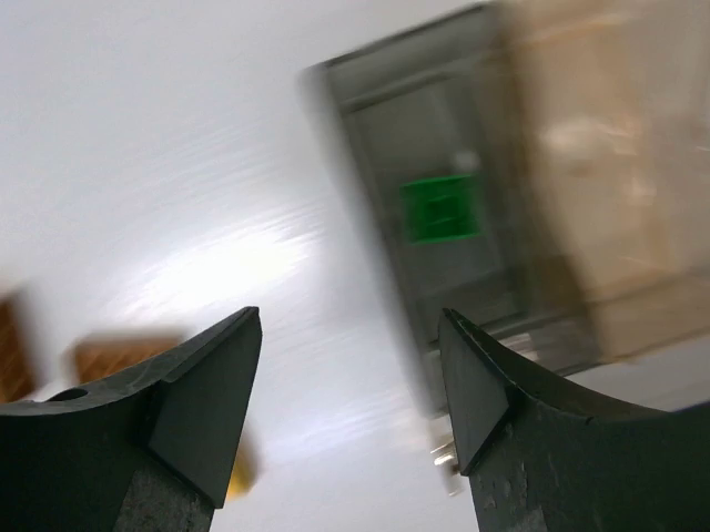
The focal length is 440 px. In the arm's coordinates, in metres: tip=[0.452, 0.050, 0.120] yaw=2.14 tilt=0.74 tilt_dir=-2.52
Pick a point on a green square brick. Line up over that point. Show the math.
Green square brick: at (439, 204)
Going straight down, the gripper lands at: (365, 273)
Gap right in the image ≈ 0.041 m
Gap up in the image ≈ 0.039 m
Image right, in the arm's axes = (cos(yaw), sin(yaw)) = (cos(2.14), sin(2.14)) = (-0.539, 0.842)
Image up, in the arm's axes = (-sin(yaw), cos(yaw)) = (-0.842, -0.539)
Move = gap right · image right + gap up · image up = 0.041 · (-0.539, 0.842) + 0.039 · (-0.842, -0.539) = (-0.055, 0.014) m
Target = tip + move = (0.452, 0.050) + (-0.055, 0.014) = (0.397, 0.064) m
Length of the move = √((-0.055)² + 0.014²) = 0.057 m
Lined up already (within 0.02 m)? 0.057 ≥ 0.02, so no
